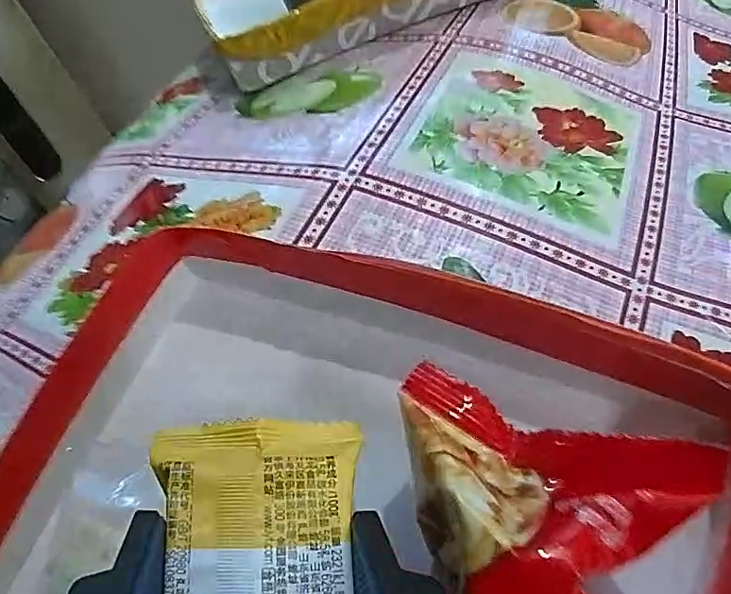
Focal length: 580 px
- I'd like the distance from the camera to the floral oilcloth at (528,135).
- It's about 24.4 centimeters away.
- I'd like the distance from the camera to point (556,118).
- It's about 25.1 centimeters away.
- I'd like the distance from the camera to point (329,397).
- It's about 17.1 centimeters away.
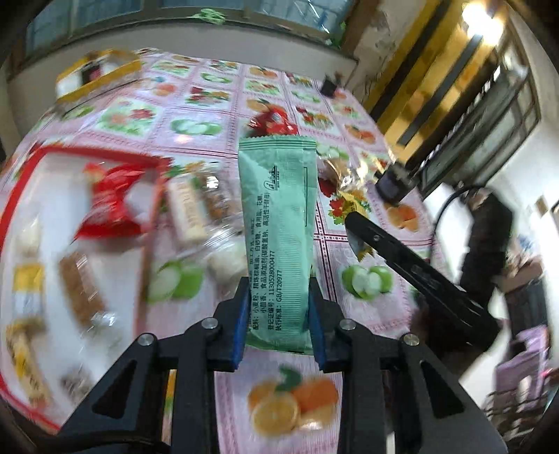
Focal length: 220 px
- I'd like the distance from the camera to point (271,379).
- It's about 15.8 centimeters away.
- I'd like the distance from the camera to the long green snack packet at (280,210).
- It's about 11.4 centimeters away.
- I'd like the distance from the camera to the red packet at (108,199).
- It's about 14.2 centimeters away.
